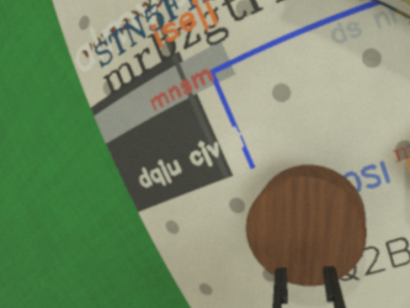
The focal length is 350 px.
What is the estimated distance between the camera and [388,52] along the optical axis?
0.125 metres

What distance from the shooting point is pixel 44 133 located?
0.217 metres

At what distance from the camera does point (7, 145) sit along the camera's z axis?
0.239m

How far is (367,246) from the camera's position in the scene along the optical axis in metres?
0.147

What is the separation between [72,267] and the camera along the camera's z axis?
0.791 feet

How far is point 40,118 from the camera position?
0.216m

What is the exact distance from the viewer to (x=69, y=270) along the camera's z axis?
0.798 ft

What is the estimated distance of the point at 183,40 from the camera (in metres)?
0.161
